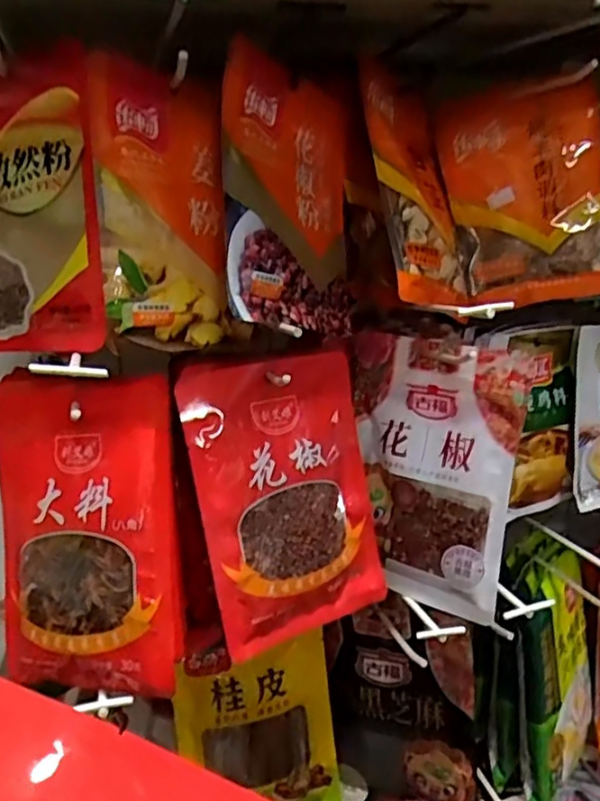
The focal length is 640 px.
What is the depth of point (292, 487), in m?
0.466
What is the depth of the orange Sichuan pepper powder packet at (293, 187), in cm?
44.8
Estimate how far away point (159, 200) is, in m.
0.412
